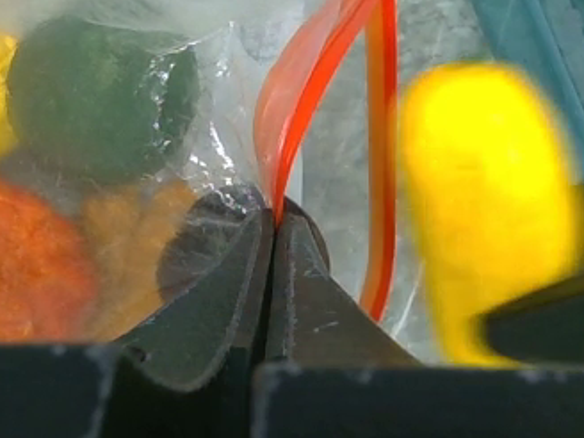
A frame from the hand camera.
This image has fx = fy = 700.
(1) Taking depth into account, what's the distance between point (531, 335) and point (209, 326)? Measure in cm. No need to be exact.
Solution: That's roughly 13 centimetres.
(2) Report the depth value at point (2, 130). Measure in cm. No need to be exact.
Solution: Looks like 25 centimetres.
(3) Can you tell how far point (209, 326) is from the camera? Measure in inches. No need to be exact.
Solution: Approximately 3 inches.
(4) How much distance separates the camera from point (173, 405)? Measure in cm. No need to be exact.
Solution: Approximately 4 centimetres.
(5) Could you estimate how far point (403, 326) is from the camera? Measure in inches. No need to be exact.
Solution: 16 inches.
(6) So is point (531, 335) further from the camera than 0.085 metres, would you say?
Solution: Yes
